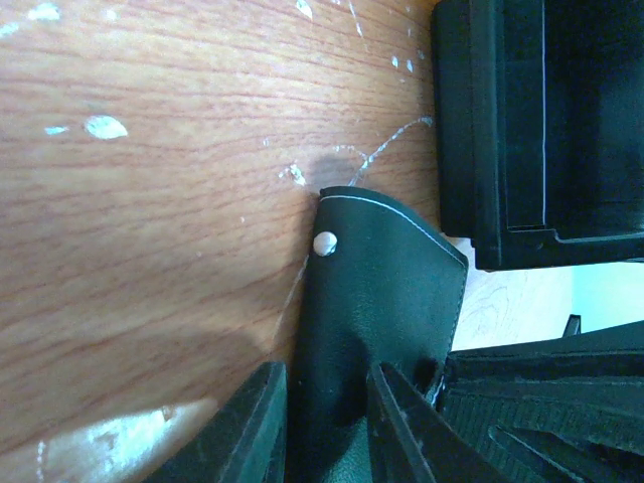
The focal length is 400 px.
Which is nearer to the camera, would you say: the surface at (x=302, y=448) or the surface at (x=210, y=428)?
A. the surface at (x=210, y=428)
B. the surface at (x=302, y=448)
A

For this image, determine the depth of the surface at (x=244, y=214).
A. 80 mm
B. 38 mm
A

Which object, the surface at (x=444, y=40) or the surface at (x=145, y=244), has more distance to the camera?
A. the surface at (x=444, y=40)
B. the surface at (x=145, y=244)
A

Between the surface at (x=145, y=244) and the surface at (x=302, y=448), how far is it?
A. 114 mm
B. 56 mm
B

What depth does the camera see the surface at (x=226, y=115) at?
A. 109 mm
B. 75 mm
B

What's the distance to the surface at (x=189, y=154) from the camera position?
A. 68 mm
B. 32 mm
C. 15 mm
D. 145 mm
A

